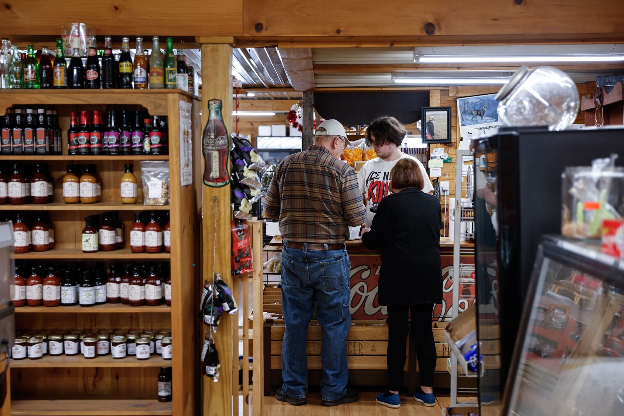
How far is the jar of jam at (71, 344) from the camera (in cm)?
313.1
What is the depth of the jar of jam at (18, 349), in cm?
310.0
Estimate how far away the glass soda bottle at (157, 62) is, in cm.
295.5
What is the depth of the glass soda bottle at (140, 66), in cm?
296.7
